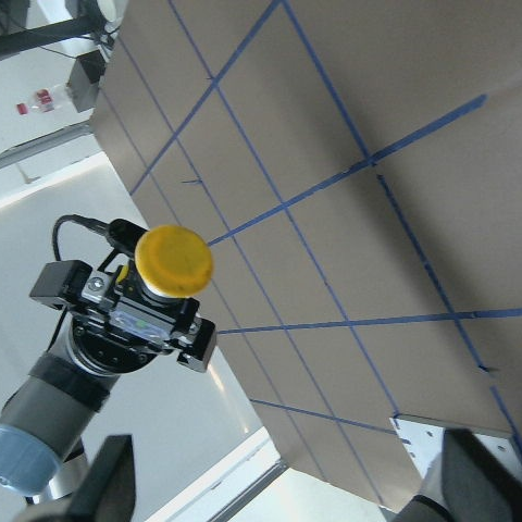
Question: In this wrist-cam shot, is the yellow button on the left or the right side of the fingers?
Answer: Left

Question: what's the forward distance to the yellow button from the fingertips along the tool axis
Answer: 11.7 centimetres

